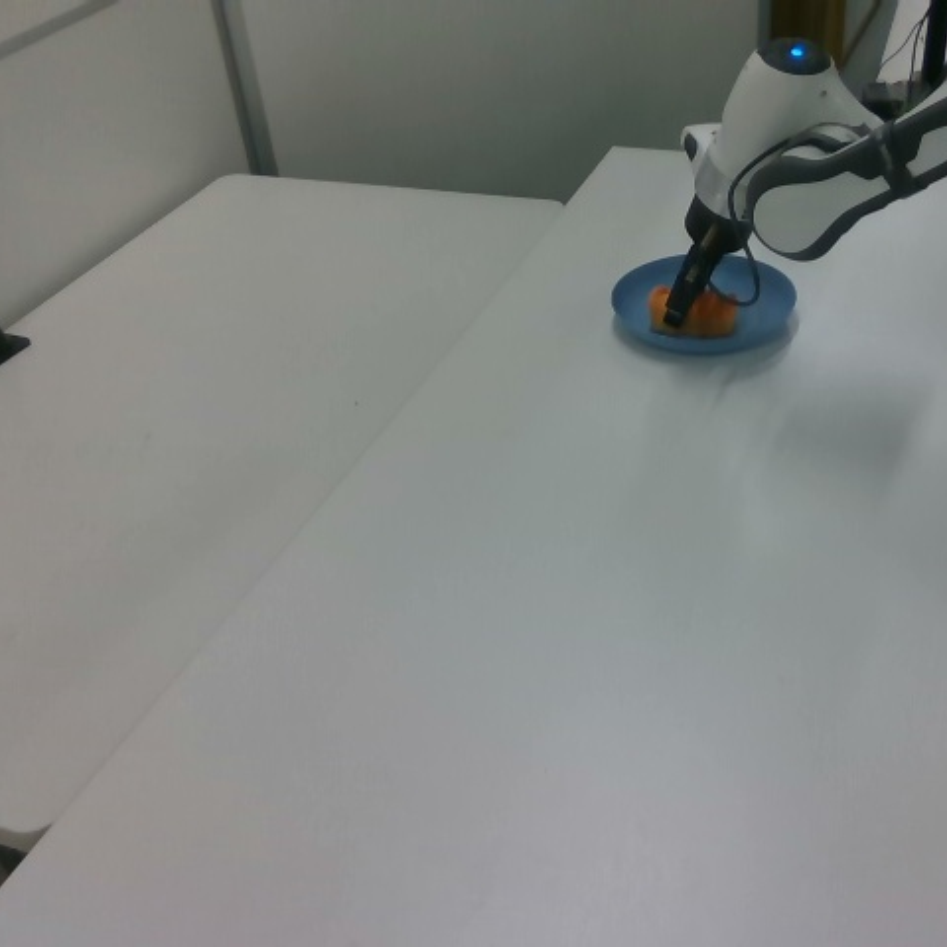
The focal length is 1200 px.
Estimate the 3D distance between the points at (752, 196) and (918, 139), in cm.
17.0
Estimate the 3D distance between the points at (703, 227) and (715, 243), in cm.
2.2
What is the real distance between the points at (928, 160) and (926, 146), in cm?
1.2
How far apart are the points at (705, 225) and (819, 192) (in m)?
0.22
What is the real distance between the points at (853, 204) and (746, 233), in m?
0.23
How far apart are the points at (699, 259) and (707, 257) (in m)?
0.01
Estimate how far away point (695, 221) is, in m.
1.31
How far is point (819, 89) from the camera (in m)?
1.14
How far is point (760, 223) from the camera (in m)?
1.14
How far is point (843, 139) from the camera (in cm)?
114.3
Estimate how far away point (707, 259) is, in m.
1.33
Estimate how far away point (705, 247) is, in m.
1.31
